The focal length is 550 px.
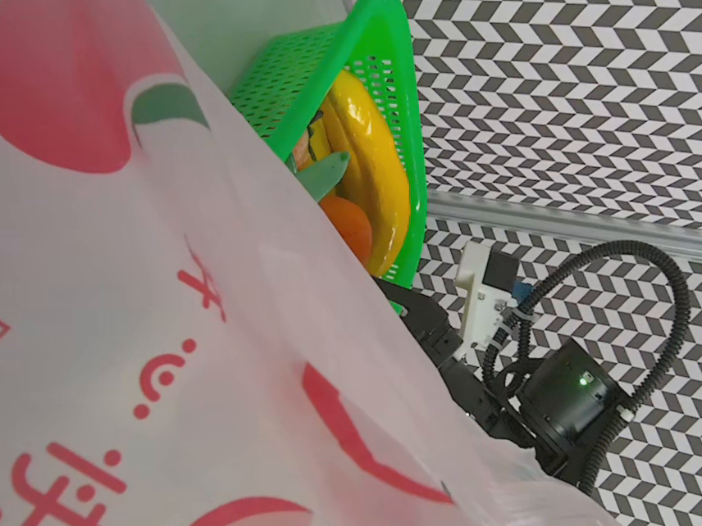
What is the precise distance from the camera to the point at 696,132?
648mm

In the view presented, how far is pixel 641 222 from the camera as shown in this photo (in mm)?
852

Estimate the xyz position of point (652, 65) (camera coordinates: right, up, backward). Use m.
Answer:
(0.316, 0.188, -0.587)

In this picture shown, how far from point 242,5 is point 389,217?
7.46 inches

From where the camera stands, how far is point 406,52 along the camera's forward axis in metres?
0.468

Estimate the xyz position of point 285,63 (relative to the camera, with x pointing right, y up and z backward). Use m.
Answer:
(-0.044, 0.130, -0.421)

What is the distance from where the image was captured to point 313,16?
551 millimetres

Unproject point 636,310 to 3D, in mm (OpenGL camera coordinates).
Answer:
(458, -74, -854)

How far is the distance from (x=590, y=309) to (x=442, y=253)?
260mm

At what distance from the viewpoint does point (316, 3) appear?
552 mm

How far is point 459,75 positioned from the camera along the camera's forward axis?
694 millimetres

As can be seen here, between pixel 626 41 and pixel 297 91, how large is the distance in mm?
376

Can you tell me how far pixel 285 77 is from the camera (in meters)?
0.409

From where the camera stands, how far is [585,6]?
1.803ft

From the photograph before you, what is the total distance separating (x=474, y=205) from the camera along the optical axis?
37.61 inches
